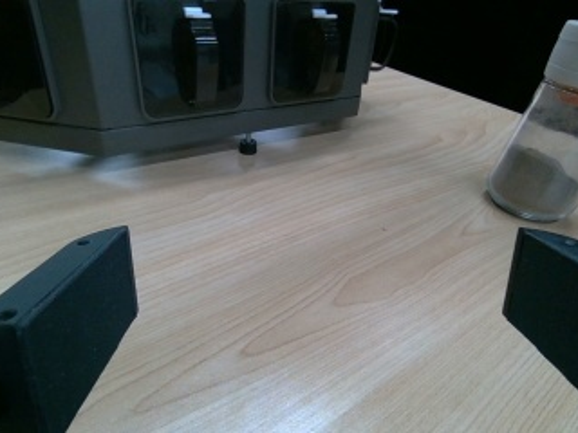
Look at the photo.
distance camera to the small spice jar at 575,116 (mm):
279
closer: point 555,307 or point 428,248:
point 555,307
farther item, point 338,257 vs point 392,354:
point 338,257
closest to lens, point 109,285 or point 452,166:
point 109,285
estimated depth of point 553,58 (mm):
282
